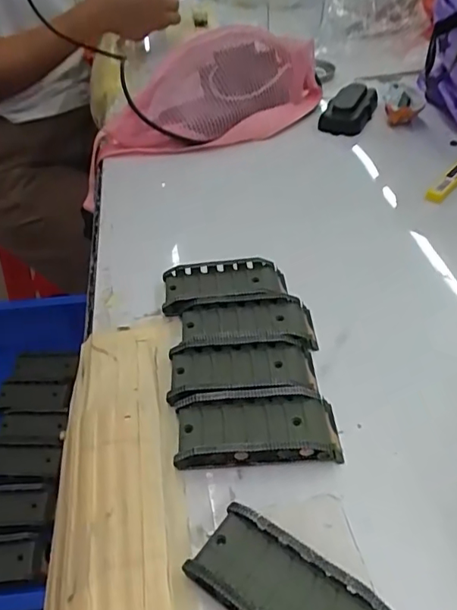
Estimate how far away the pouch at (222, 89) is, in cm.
63.1
